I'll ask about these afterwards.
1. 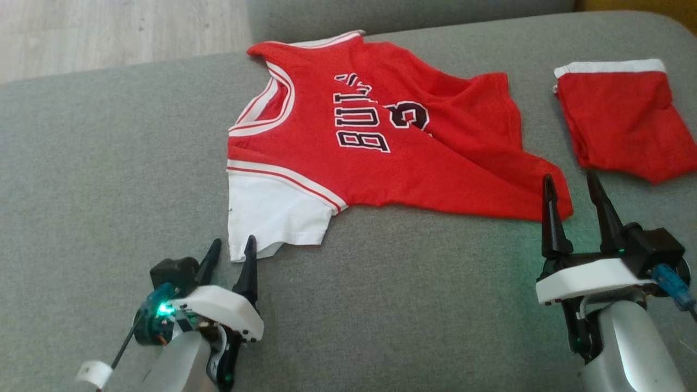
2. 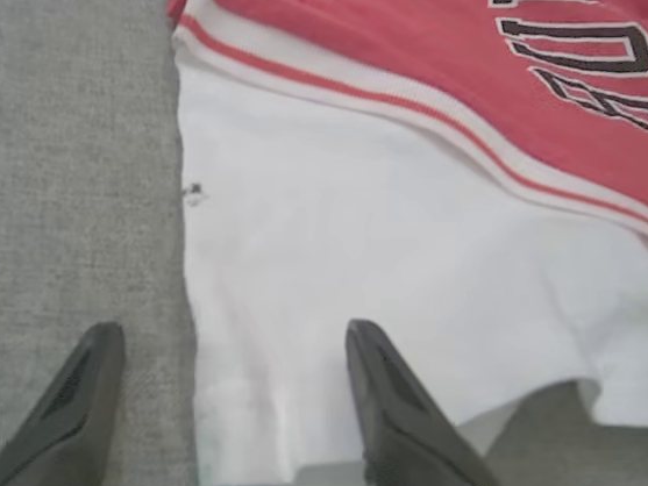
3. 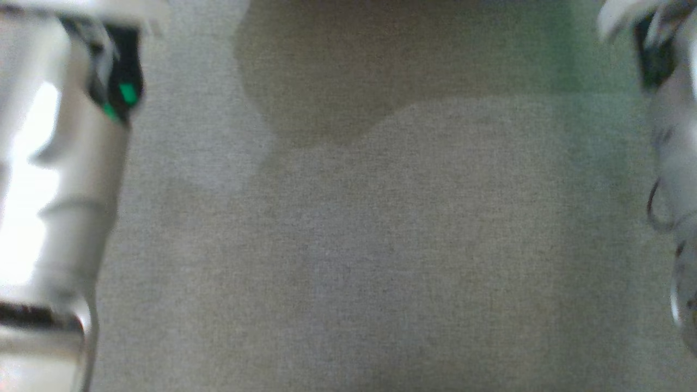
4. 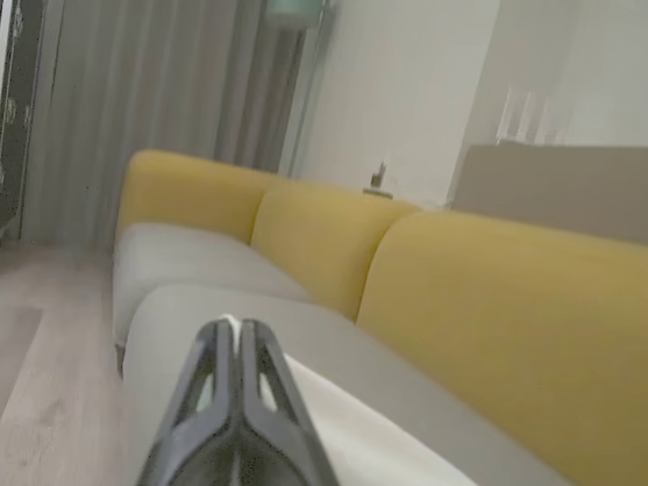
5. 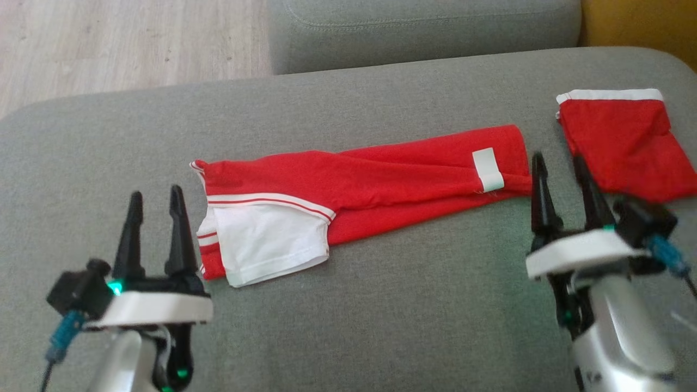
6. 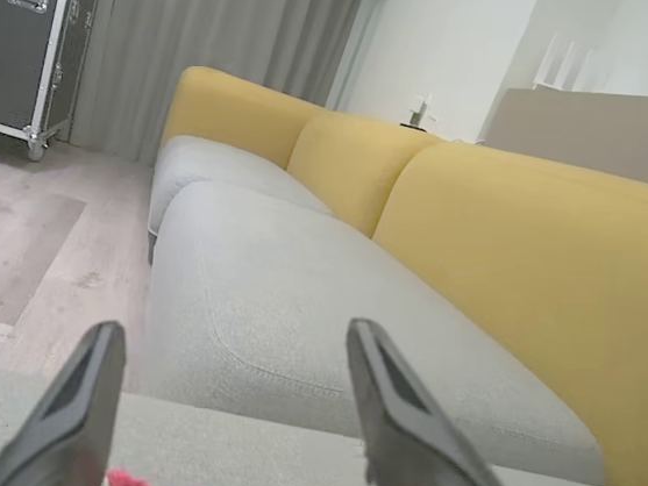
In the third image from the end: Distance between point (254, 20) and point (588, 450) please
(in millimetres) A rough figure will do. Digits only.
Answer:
3166
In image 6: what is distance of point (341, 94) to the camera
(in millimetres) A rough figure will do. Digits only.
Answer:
3539
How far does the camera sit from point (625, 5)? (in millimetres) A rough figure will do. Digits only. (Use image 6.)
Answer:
1968
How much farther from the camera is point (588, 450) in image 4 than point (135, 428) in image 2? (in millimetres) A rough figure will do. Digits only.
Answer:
761
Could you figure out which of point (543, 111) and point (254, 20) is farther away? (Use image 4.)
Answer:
point (254, 20)
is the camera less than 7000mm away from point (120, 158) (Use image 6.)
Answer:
Yes.
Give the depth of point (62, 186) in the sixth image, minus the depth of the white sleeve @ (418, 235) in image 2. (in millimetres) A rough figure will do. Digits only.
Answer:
2161
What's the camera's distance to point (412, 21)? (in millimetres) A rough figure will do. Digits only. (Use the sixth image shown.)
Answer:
2823
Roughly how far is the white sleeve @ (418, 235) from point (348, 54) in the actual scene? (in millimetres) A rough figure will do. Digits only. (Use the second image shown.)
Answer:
59
